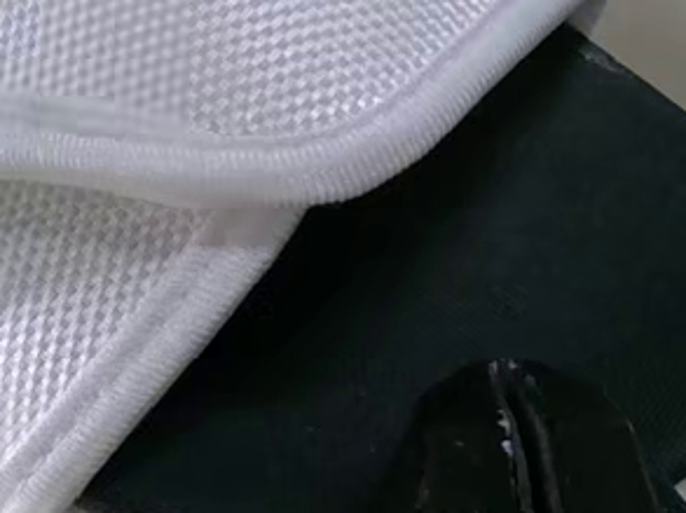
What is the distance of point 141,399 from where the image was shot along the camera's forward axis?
0.092 m

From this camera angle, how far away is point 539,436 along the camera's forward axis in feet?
0.236

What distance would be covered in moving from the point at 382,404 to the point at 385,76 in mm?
34

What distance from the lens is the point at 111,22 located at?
0.311ft

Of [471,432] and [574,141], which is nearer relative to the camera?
[471,432]

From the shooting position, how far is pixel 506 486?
6.8cm

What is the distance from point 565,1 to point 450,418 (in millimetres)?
51

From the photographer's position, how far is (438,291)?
10.8 cm

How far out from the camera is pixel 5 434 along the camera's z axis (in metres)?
0.091

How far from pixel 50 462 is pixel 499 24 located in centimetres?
6.4

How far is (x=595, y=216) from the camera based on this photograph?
115 millimetres

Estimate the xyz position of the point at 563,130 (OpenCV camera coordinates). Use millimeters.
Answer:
(30, -17, 123)

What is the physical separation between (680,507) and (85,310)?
0.058m

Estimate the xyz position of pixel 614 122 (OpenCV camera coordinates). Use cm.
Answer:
(3.7, -1.8, 12.4)

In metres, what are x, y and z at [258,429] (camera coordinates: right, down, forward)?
(-0.009, 0.018, 0.095)

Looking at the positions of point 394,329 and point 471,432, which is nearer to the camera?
point 471,432

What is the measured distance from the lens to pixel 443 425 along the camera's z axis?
75mm

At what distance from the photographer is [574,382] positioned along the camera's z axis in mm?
80
